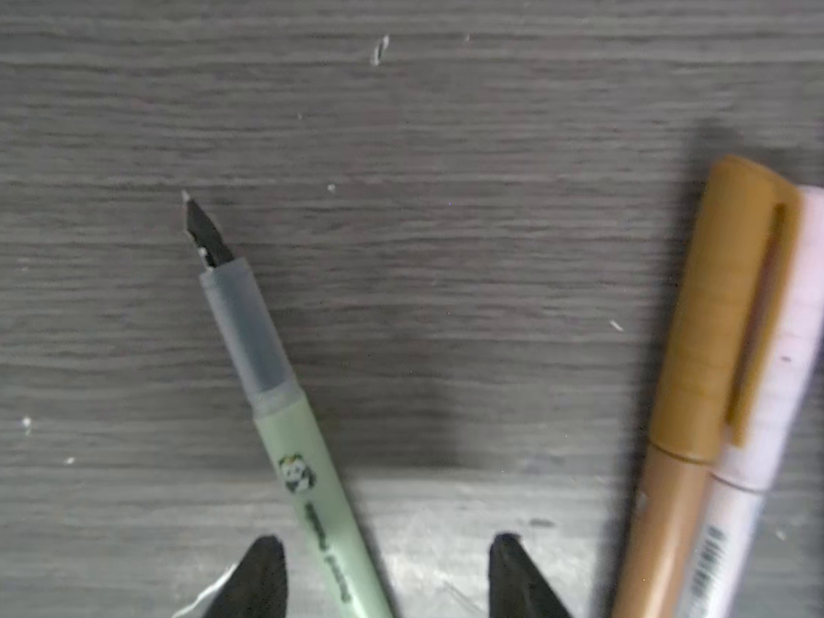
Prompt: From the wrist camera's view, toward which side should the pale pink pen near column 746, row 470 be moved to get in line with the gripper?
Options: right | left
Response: left

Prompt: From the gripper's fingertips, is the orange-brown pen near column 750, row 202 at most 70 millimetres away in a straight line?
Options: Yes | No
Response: No

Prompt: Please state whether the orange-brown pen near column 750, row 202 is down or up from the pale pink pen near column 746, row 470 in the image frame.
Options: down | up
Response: up

